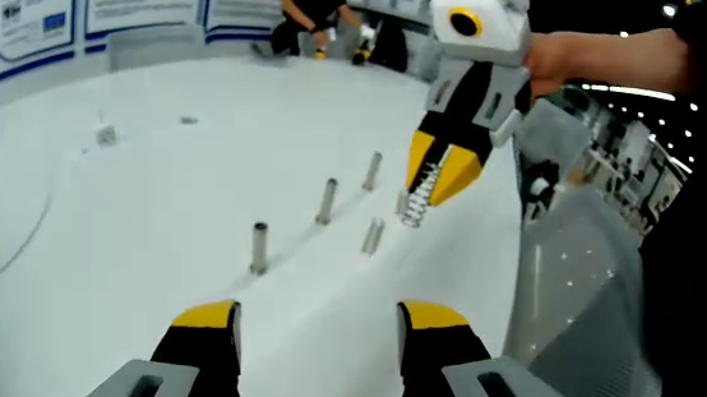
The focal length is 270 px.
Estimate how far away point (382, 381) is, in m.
0.166
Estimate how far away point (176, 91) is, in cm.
61.5
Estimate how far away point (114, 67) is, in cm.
72.3
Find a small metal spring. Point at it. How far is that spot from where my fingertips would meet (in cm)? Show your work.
Where the fingertips would meet: at (321, 304), depth ≈ 11.6 cm
Small metal spring: at (414, 215), depth ≈ 19.5 cm
Ahead = object depth − fingertip depth = 19.5 − 11.6 = 7.9 cm
Right of the fingertips ≈ 7.2 cm
Down from the fingertips ≈ -3.0 cm
Total distance = √(ahead² + right² + down²) = √(7.9² + 7.2² + (-3.0)²) = 11.1 cm
